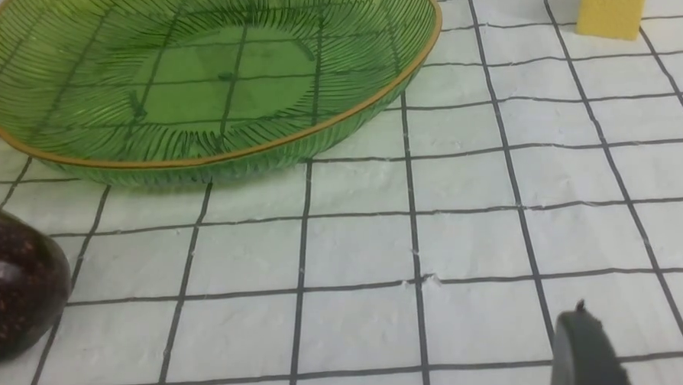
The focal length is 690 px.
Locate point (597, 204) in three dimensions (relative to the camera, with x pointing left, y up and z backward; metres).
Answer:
(-0.111, -0.005, -0.297)

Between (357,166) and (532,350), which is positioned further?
(357,166)

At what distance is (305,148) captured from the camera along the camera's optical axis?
1.001ft

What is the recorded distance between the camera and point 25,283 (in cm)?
25.0

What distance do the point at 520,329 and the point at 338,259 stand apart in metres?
0.08

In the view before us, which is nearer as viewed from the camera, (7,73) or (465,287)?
(465,287)

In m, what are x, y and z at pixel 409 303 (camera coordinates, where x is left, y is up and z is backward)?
(-0.026, -0.043, -0.268)

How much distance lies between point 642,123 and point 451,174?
10.2cm

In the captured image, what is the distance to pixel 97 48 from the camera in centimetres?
43.2

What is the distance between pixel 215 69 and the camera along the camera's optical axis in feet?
1.35

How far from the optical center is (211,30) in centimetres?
44.6

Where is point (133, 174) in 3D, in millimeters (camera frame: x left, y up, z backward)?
(87, 7, -296)

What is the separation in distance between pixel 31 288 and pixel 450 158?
0.19 m

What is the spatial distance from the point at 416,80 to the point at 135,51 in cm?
17.6

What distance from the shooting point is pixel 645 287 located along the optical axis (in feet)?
0.86

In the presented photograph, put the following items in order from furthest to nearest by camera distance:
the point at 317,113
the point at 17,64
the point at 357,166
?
the point at 17,64, the point at 317,113, the point at 357,166

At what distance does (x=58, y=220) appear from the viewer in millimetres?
325

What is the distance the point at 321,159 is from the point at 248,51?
0.12 metres

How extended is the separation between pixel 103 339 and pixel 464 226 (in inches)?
5.95

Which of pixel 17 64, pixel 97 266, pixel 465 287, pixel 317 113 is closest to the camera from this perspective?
pixel 465 287

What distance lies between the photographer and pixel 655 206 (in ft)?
0.96

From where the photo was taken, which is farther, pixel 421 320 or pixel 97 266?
pixel 97 266

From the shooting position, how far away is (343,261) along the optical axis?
28.8cm
